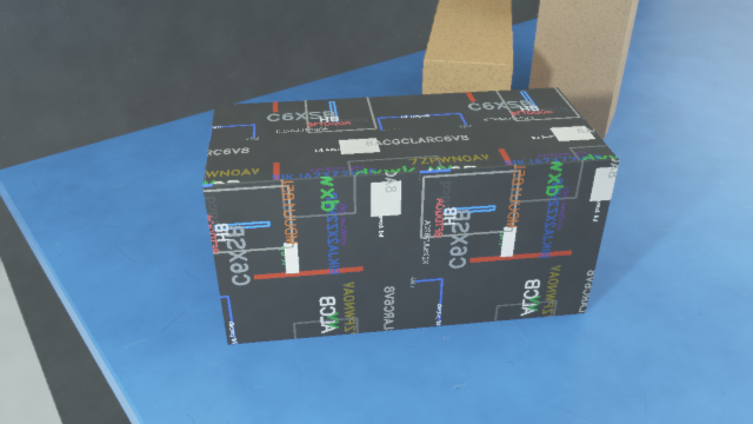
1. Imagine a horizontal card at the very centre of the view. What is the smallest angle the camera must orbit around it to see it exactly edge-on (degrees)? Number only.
34
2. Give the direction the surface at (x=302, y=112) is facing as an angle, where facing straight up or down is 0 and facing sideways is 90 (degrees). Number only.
0
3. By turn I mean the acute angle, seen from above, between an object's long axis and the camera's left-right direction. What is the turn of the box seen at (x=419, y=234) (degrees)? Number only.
7
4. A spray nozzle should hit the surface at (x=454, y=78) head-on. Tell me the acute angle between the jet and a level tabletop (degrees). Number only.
0
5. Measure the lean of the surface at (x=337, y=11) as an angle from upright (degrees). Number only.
0
